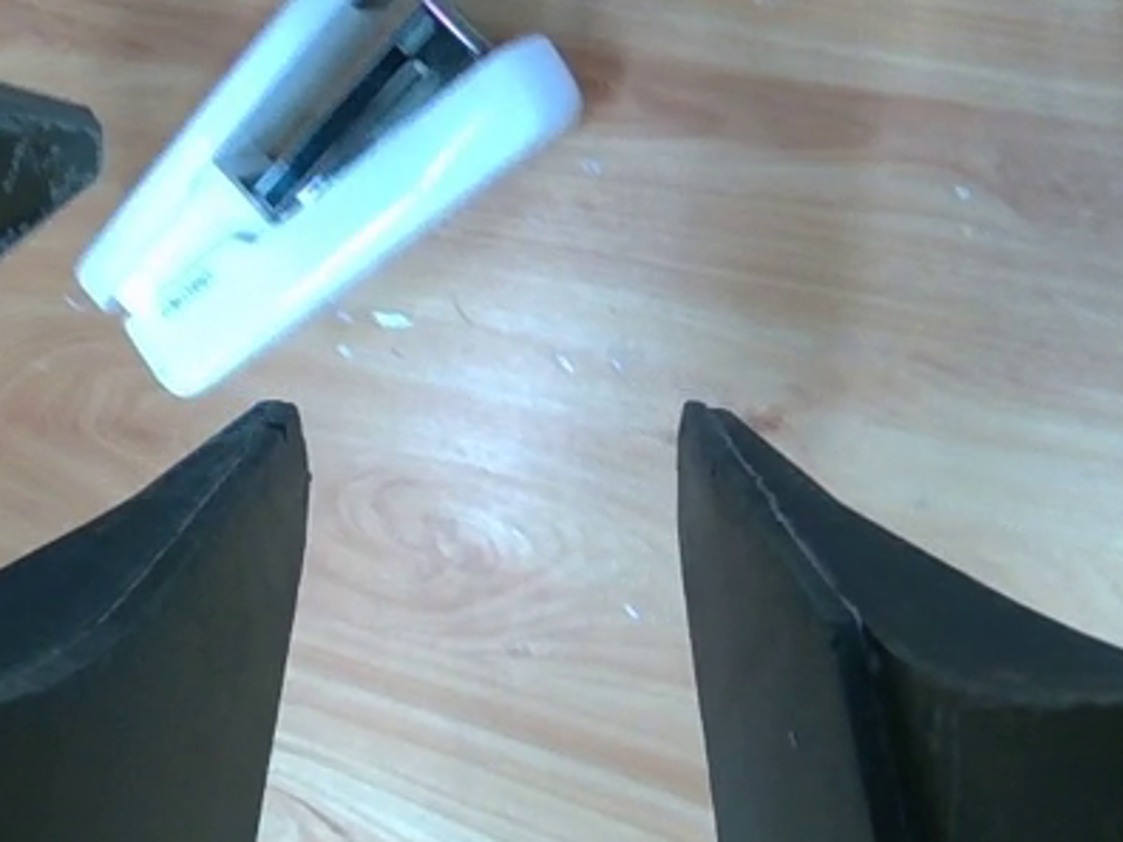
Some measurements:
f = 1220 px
will need to grip the stapler located at (372, 114), how wide is it
Use cm. Roughly is fine. Answer: 5
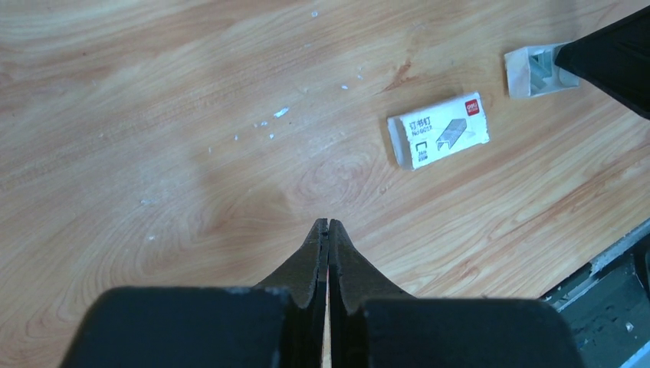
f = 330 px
will need to grip the small white staple box located at (443, 128), how wide is it
Use cm. Roughly is fine. Answer: 3
